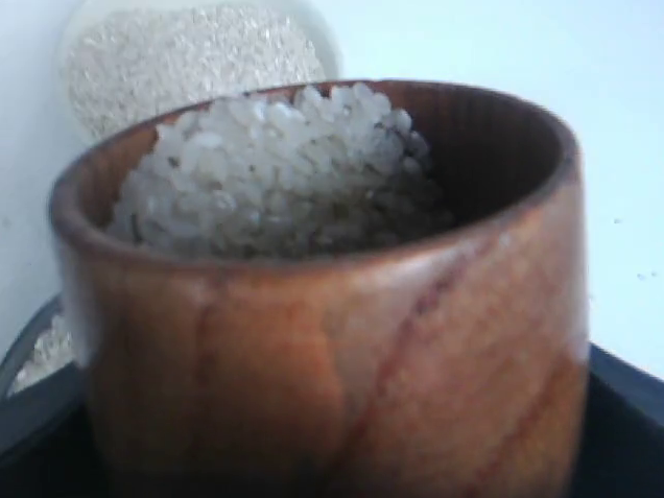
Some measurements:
**Estimate how far the spot at pixel (644, 180) lies from the spot at pixel (508, 319) in the physical scene. [centimeters] Just the number.**
30.8

**Of the spot at pixel (632, 264) and the spot at pixel (47, 481), which one is farther from the camera?**
spot at pixel (632, 264)

**In this picture, how far from the camera is the spot at pixel (644, 180), in centimeters? Just the number.**
31.6

**Which is the closer of the two, the spot at pixel (513, 54) or the spot at pixel (156, 468)?**
spot at pixel (156, 468)

**At what distance from the camera does the spot at pixel (623, 84) appear, in centimeters? Just the number.**
33.8

**Estimate the real-world distance between the spot at pixel (47, 481) and the spot at pixel (623, 84). [centimeters] Just the number.**
37.9

